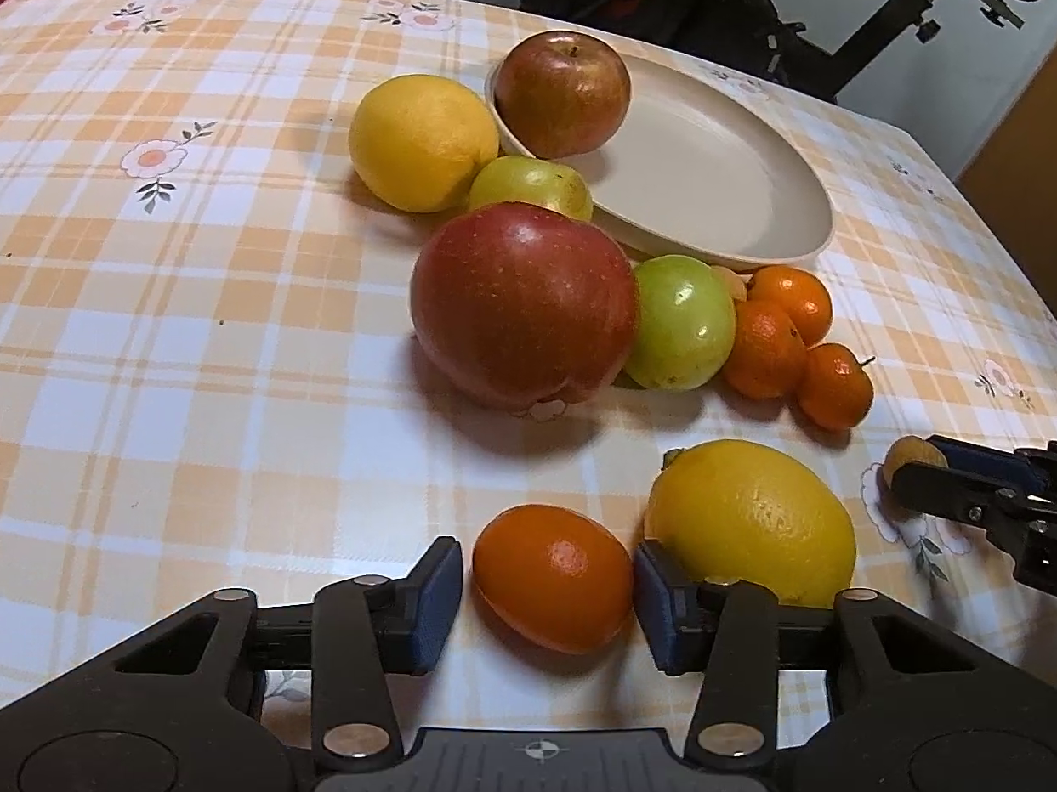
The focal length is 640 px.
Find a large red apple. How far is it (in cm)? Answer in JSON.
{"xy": [521, 303], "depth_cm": 16.9}
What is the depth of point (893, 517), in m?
0.23
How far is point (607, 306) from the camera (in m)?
0.18
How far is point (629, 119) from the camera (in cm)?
34.7
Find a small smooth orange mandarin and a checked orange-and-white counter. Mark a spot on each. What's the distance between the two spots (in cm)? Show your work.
Small smooth orange mandarin: at (554, 579), depth ~ 14.1 cm
Checked orange-and-white counter: at (131, 303), depth ~ 18.7 cm
Offset across the image ~ 16.4 cm
Depth offset = 18.7 - 14.1 = 4.6 cm
Distance = sqrt(offset across the image**2 + depth offset**2) = sqrt(16.4**2 + 4.6**2) = 17.0 cm
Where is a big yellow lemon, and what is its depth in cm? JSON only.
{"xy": [752, 519], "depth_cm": 14.6}
